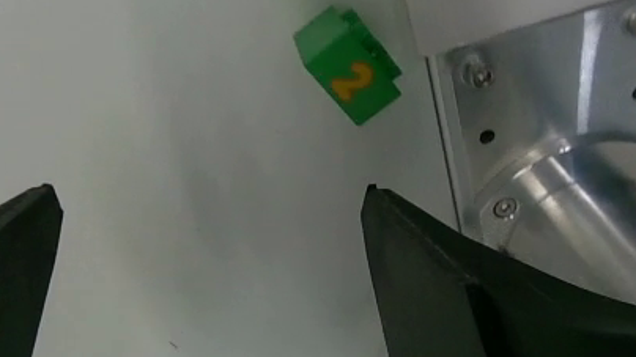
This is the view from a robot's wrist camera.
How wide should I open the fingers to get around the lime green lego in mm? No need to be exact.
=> 24
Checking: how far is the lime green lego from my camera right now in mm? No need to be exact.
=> 205
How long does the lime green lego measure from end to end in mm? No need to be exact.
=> 41
